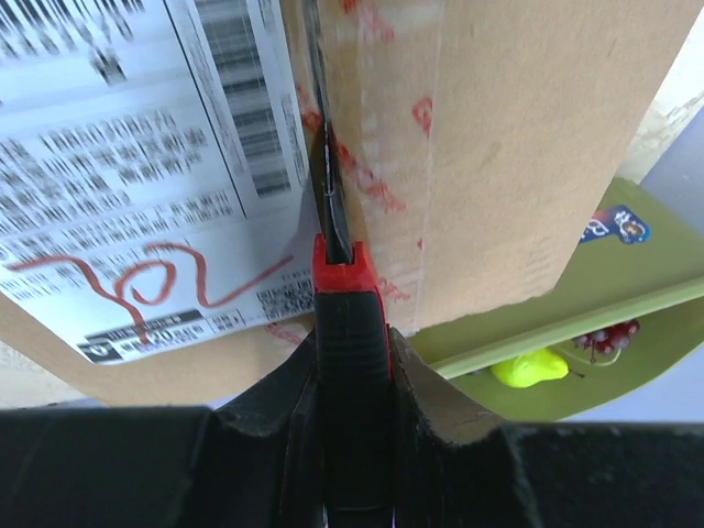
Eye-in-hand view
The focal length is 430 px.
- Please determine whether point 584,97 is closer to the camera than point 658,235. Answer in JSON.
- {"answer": true}
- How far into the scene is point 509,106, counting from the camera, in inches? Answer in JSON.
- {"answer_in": 3.7}
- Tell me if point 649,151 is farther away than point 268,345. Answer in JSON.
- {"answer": true}
